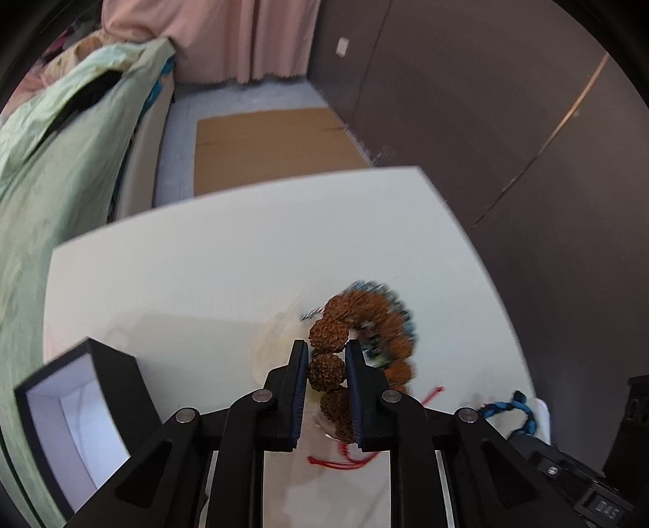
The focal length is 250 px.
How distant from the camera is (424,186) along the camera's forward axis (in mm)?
267

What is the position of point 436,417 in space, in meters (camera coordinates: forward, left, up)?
(0.067, -0.037, -0.050)

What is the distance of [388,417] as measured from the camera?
0.226 feet

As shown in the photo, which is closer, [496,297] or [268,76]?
[496,297]

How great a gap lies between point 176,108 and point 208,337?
1454mm

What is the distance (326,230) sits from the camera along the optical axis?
21.4 cm

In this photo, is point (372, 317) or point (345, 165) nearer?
point (372, 317)

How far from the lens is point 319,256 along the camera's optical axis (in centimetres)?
20.1

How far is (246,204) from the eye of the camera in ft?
0.70

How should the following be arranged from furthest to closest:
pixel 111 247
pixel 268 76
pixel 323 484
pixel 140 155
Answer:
pixel 268 76 > pixel 140 155 > pixel 111 247 > pixel 323 484

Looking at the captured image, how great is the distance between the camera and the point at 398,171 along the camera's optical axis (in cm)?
27.1

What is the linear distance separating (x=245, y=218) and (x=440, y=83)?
69.7cm

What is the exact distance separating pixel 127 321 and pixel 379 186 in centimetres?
26.3

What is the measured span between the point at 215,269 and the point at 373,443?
162mm

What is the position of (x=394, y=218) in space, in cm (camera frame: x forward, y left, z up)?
(23.5, -6.7, 4.5)

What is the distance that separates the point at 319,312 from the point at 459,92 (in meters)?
0.68

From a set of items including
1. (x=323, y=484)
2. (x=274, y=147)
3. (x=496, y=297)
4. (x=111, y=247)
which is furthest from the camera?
(x=274, y=147)

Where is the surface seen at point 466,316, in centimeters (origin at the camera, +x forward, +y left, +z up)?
(19.6, -12.6, -4.5)

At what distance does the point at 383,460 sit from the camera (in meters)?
0.13

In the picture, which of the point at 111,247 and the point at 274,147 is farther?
the point at 274,147

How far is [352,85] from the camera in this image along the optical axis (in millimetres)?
922

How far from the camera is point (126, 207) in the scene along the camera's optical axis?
1.311 feet

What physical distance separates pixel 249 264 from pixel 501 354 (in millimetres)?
237
